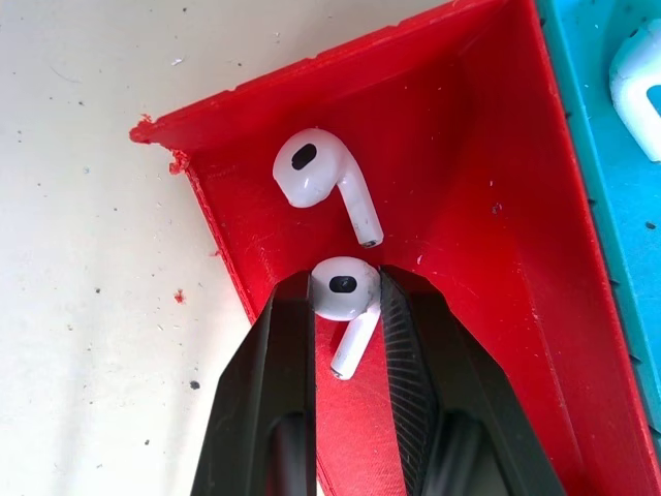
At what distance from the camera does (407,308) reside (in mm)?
76

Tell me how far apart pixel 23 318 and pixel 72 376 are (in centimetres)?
2.5

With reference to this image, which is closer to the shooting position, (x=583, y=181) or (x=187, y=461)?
(x=583, y=181)

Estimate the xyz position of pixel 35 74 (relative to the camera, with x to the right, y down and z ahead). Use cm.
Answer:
(-8.5, -5.1, 11.9)

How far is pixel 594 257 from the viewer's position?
0.084 metres

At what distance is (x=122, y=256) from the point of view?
0.126 m

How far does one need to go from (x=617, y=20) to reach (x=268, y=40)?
0.290 feet

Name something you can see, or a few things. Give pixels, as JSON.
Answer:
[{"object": "red tray", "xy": [465, 206]}]

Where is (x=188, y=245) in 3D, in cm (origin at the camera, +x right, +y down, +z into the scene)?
(-4.1, -0.1, 12.3)

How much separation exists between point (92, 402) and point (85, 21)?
4.69 inches

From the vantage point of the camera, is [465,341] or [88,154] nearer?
[465,341]

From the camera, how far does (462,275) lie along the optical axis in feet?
0.376

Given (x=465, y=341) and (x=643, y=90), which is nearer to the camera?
(x=465, y=341)

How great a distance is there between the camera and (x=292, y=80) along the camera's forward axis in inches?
3.07

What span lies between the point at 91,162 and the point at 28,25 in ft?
0.137

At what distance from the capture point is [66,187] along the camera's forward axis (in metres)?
0.124

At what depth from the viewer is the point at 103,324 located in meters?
0.131

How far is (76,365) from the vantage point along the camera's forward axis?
0.134 meters
